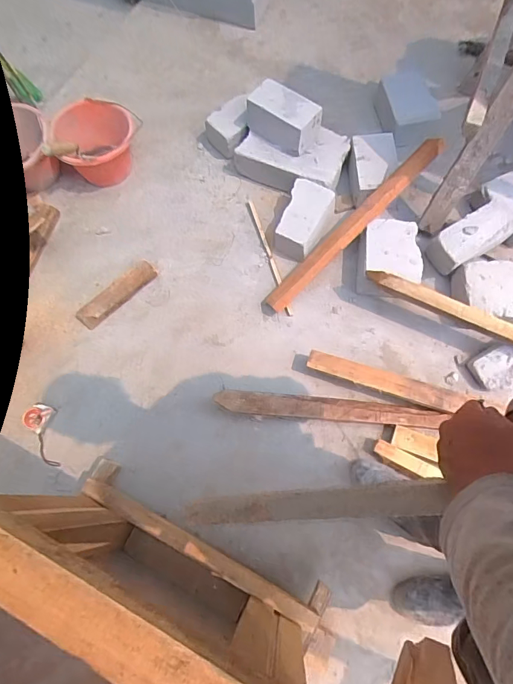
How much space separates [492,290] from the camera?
45.56 inches

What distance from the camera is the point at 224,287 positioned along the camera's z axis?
4.236ft

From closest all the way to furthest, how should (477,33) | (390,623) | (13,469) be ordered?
(390,623) → (13,469) → (477,33)

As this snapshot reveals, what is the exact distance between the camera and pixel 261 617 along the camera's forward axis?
745mm

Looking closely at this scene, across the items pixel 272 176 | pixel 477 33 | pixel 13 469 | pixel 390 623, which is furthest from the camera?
pixel 477 33

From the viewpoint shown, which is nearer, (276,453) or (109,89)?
(276,453)

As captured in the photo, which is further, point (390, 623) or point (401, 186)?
point (401, 186)

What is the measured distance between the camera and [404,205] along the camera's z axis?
4.393ft

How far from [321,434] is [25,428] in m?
0.81

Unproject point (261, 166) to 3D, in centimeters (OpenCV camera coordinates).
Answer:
(1.4, -55.3, 135.7)

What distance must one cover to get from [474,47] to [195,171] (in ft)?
3.65

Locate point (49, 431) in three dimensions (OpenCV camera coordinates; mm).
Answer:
(-567, 246, 1181)

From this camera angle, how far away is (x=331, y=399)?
1.11m

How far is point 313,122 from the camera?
123.4cm

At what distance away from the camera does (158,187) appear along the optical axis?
4.817ft

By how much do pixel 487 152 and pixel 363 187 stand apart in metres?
0.34

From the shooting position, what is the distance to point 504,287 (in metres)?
1.16

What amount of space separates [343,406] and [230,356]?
344mm

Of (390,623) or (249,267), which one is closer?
(390,623)

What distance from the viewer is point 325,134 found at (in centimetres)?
132.5

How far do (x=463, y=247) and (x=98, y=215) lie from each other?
3.631 ft

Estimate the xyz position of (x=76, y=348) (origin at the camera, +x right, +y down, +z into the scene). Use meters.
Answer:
(-0.526, 0.020, 1.257)

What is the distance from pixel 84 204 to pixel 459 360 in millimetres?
1272
